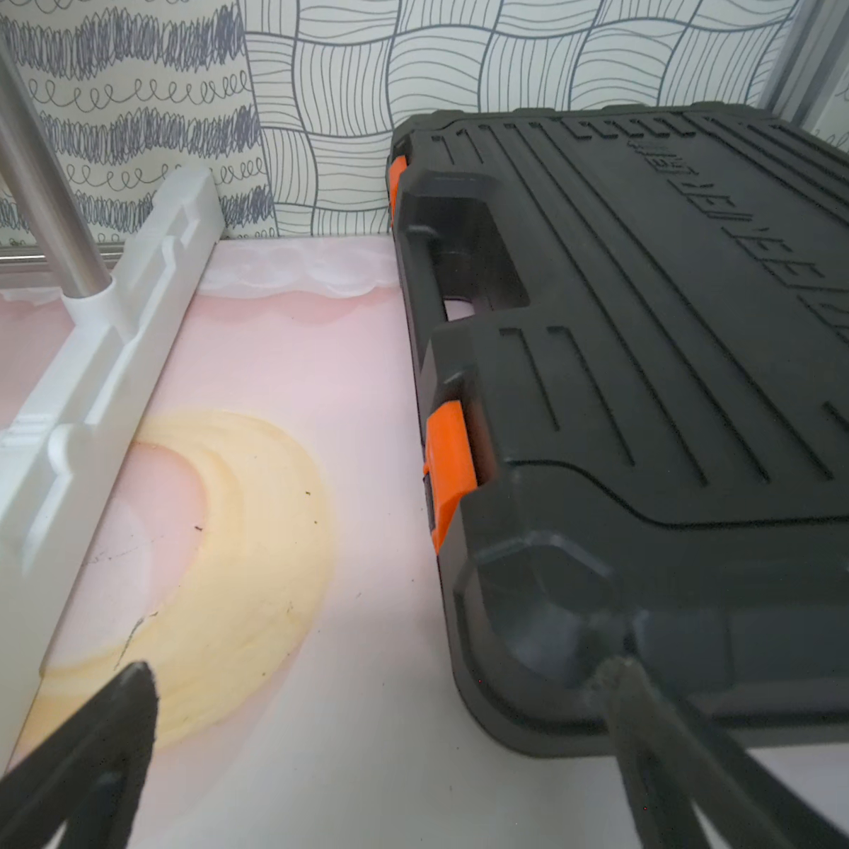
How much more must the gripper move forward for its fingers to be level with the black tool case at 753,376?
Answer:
approximately 9.1 centimetres
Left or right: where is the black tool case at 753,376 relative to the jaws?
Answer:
right
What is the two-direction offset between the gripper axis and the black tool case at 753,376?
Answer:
right 12.9 centimetres / up 2.6 centimetres
